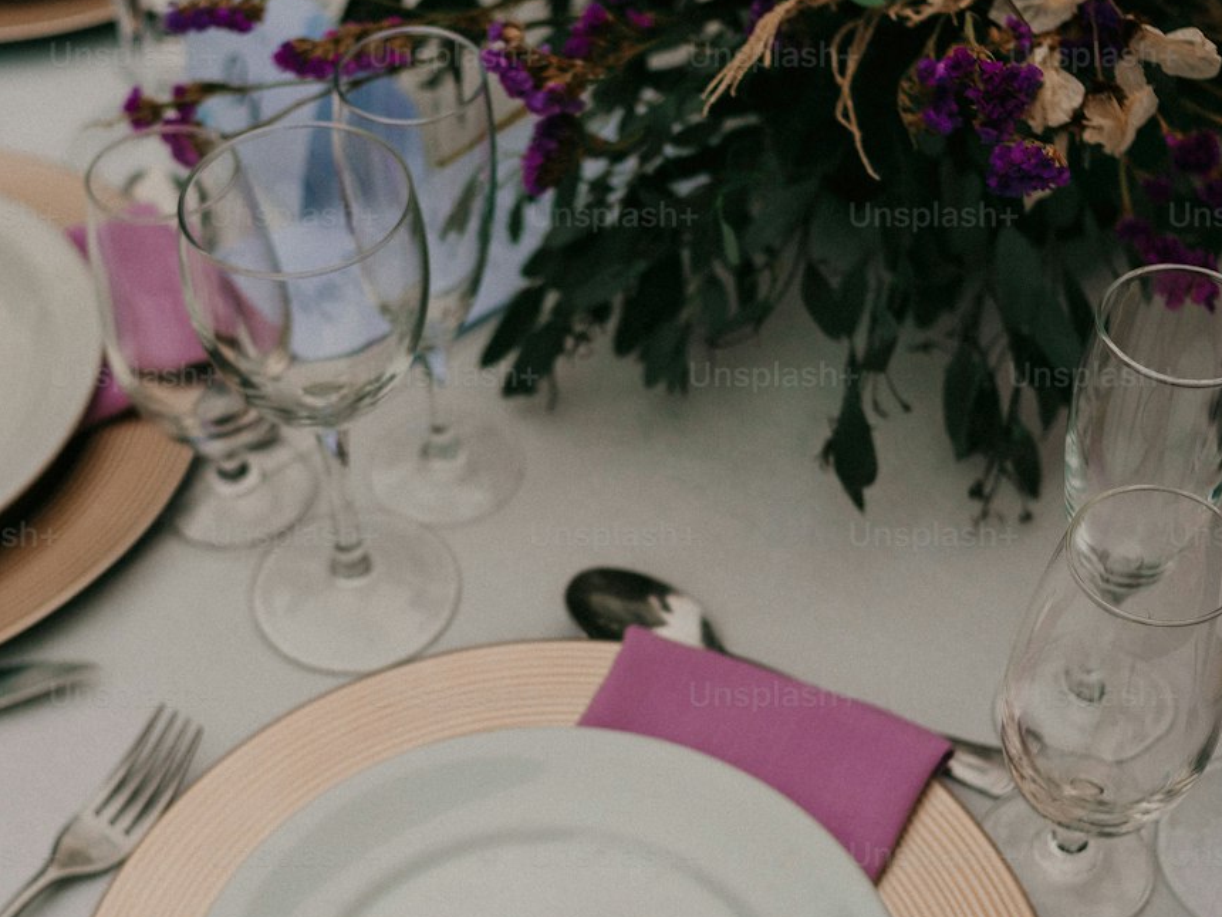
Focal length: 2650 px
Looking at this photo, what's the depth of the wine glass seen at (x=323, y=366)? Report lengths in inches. 34.8
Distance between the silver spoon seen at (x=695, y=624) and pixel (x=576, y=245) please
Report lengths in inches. 6.3
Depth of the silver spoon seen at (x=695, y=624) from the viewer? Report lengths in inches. 37.1
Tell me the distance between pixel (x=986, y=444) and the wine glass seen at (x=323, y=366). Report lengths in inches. 10.2
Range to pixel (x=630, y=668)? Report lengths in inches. 35.7
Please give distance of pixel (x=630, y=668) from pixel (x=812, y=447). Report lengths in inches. 6.3
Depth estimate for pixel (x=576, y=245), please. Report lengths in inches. 39.5
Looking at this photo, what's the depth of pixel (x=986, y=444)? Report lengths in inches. 38.7
